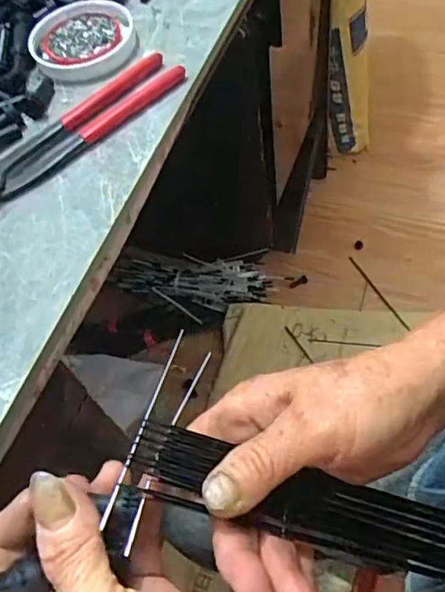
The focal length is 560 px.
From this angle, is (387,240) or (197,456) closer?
(197,456)

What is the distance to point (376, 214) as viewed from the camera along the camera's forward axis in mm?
1349

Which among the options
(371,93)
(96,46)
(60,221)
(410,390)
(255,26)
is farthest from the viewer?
(371,93)

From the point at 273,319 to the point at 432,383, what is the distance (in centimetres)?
95.6

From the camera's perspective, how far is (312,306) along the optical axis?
4.023ft

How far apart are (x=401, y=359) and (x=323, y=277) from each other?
103.8 cm

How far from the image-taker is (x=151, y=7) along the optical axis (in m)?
0.519

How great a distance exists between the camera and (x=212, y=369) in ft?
3.903

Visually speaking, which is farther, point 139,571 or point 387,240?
point 387,240

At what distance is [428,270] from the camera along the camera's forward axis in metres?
1.243

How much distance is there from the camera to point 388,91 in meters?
1.527

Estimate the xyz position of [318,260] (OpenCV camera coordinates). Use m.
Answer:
(0.226, -0.083, 1.306)

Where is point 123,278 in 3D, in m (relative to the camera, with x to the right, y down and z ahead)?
(-0.228, -0.041, 1.282)

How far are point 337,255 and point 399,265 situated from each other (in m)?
0.142

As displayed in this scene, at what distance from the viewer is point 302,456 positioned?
0.757ft

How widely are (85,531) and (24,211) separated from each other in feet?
0.855

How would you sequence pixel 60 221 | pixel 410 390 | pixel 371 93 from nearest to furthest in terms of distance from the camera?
pixel 410 390
pixel 60 221
pixel 371 93

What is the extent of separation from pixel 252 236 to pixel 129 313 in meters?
0.338

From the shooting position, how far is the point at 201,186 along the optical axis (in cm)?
103.9

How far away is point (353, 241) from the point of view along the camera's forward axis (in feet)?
4.360

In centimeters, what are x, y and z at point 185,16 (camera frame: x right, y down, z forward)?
(-3.3, -24.9, 50.0)

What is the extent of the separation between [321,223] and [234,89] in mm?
575
